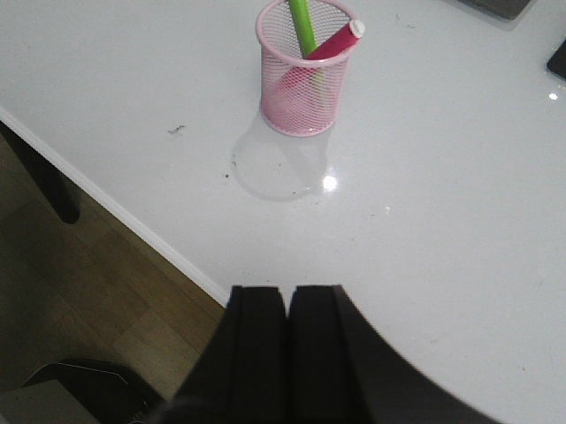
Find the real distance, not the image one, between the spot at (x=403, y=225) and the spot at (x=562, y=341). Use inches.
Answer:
5.9 in
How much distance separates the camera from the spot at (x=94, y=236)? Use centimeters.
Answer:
116.8 cm
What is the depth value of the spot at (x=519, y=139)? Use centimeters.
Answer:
45.1 cm
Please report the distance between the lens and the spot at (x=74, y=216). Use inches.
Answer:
45.8 in
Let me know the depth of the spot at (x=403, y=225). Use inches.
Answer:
15.5 in
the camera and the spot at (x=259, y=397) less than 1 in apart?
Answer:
no
